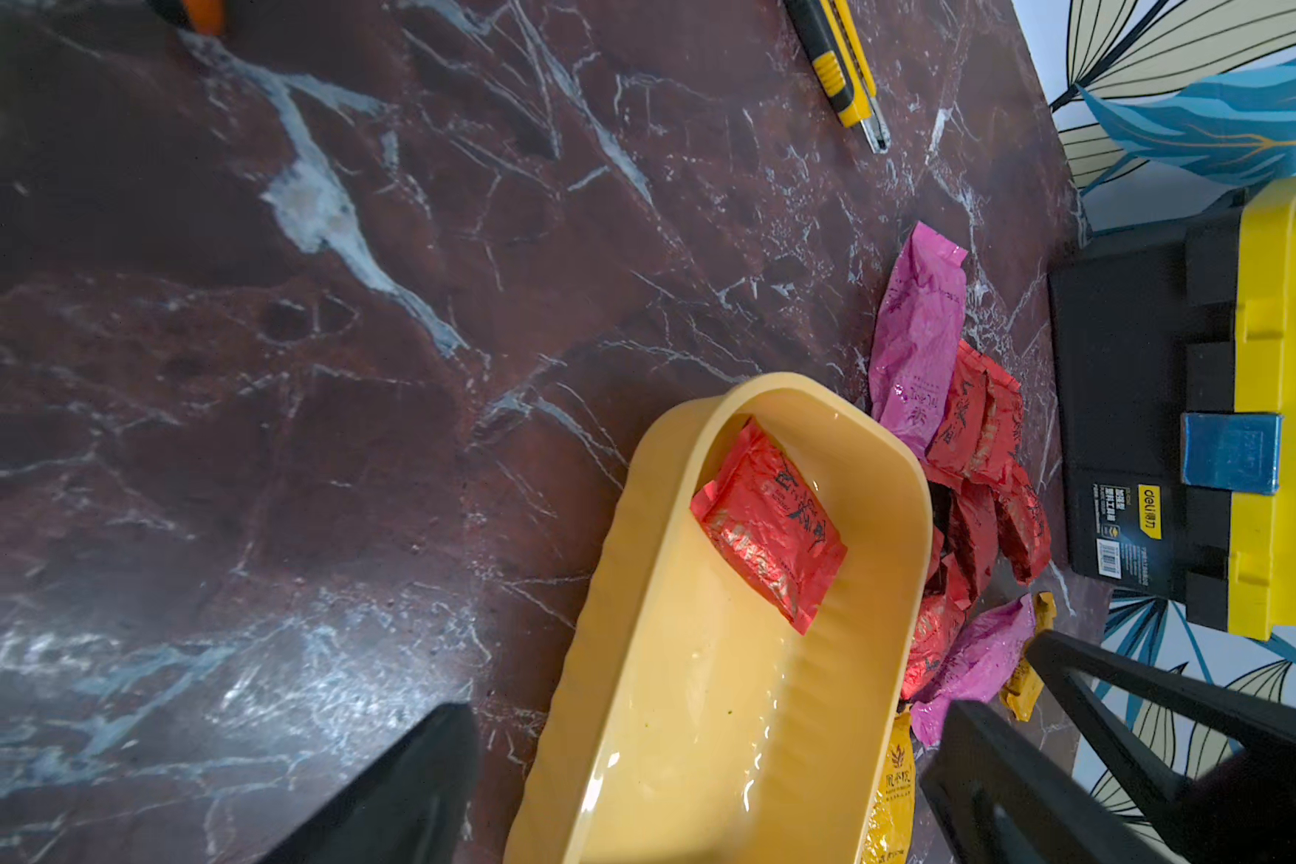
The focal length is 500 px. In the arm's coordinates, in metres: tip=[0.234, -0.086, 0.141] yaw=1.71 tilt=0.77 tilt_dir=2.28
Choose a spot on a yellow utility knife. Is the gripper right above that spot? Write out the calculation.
Yellow utility knife: pixel (859, 108)
Spot straight below the gripper: (497, 558)
Offset right in the image ≈ 0.196 m
Offset up in the image ≈ 0.210 m
Image right, in the arm's axes = (cos(yaw), sin(yaw)) = (cos(1.71), sin(1.71)) = (-0.139, 0.990)
Image up, in the arm's axes = (-sin(yaw), cos(yaw)) = (-0.990, -0.139)
Move = offset right · image right + offset up · image up = 0.196 · (-0.139, 0.990) + 0.210 · (-0.990, -0.139) = (-0.235, 0.165) m
Goal = tip + move = (0.234, -0.086) + (-0.235, 0.165) = (-0.001, 0.079) m
Length of the move = √((-0.235)² + 0.165²) = 0.287 m
Lined up (within 0.02 m)? 0.287 ≥ 0.02, so no
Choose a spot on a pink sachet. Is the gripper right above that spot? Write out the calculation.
Pink sachet: pixel (923, 306)
Spot straight below the gripper: (497, 558)
Offset right in the image ≈ 0.243 m
Offset up in the image ≈ 0.110 m
Image right, in the arm's axes = (cos(yaw), sin(yaw)) = (cos(1.71), sin(1.71)) = (-0.139, 0.990)
Image up, in the arm's axes = (-sin(yaw), cos(yaw)) = (-0.990, -0.139)
Move = offset right · image right + offset up · image up = 0.243 · (-0.139, 0.990) + 0.110 · (-0.990, -0.139) = (-0.143, 0.225) m
Goal = tip + move = (0.234, -0.086) + (-0.143, 0.225) = (0.091, 0.139) m
Length of the move = √((-0.143)² + 0.225²) = 0.267 m
Lined up (within 0.02 m)? 0.267 ≥ 0.02, so no
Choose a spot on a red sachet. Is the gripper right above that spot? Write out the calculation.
Red sachet: pixel (770, 530)
Spot straight below the gripper: (497, 558)
Offset right in the image ≈ 0.112 m
Offset up in the image ≈ 0.000 m
Image right, in the arm's axes = (cos(yaw), sin(yaw)) = (cos(1.71), sin(1.71)) = (-0.139, 0.990)
Image up, in the arm's axes = (-sin(yaw), cos(yaw)) = (-0.990, -0.139)
Move = offset right · image right + offset up · image up = 0.112 · (-0.139, 0.990) + 0.000 · (-0.990, -0.139) = (-0.016, 0.111) m
Goal = tip + move = (0.234, -0.086) + (-0.016, 0.111) = (0.218, 0.025) m
Length of the move = √((-0.016)² + 0.111²) = 0.112 m
Lined up (within 0.02 m)? 0.112 ≥ 0.02, so no
